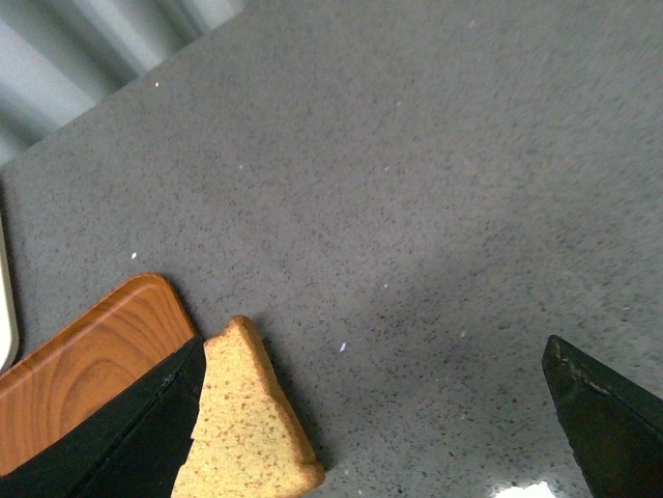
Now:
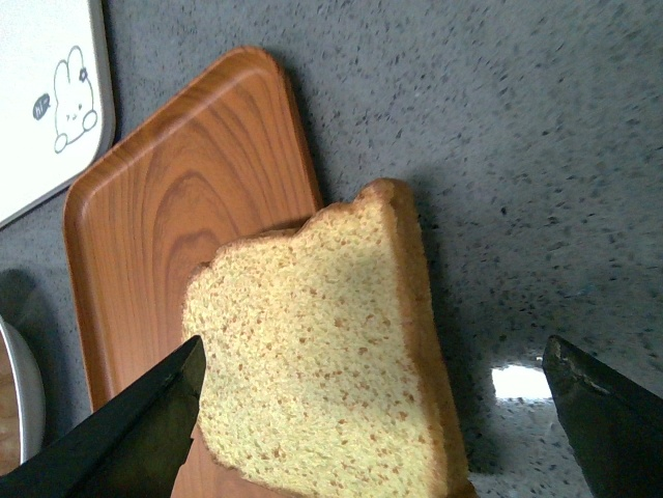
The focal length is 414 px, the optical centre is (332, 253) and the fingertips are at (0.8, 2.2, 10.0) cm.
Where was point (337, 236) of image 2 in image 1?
[217, 350]
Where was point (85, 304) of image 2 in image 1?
out of view
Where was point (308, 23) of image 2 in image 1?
[179, 257]
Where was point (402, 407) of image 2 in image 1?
[270, 424]
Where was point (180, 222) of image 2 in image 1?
[89, 399]
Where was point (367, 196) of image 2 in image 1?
[230, 325]
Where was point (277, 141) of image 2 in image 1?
[167, 323]
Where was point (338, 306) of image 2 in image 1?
[225, 387]
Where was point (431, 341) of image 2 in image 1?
[277, 388]
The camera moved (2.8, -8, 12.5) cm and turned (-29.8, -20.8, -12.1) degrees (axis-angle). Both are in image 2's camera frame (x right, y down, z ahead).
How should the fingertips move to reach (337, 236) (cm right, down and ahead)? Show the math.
Match in image 1: (217, 350)
Lens distortion: small
Without the rotation = (217, 350) rotated by (29.8, 20.8, 12.1) degrees = (378, 119)
Parallax in y = 119 − 236 = -117 px
Pixels from centre = 119 − 253 = -134 px
Depth = (focal length × move down − pixels from centre × move ahead) ÷ parallax = (414 × (-8) − (-134) × 12.5) ÷ (-117) = (-3312 − (-1675)) ÷ (-117) = -1637 ÷ (-117) = 14.0 cm
Right of the camera = (x − centre x) × depth ÷ focal length = (337 − 332) × 14.0 ÷ 414 = 0.2 cm
Down from the camera = (y − centre y) × depth ÷ focal length = (236 − 253) × 14.0 ÷ 414 = -0.6 cm
From the fingertips = (right, down, depth) − fingertips = (0.2, -0.6, 14.0) − (0.8, 2.2, 10.0) = (-0.6, -2.8, 4.0) cm
Would the fingertips close on that exact spot? no
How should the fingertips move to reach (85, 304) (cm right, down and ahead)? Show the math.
Match in image 1: out of view, so can't triangulate
Depth by eye ≈ 28.8 cm
Right of the camera = (x − centre x) × depth ÷ focal length = (85 − 332) × 28.8 ÷ 414 = -17.2 cm
Down from the camera = (y − centre y) × depth ÷ focal length = (304 − 253) × 28.8 ÷ 414 = 3.5 cm
From the fingertips = (right, down, depth) − fingertips = (-17.2, 3.5, 28.8) − (0.8, 2.2, 10.0) = (-18.0, 1.3, 18.8) cm
Would the fingertips close on that exact spot? no
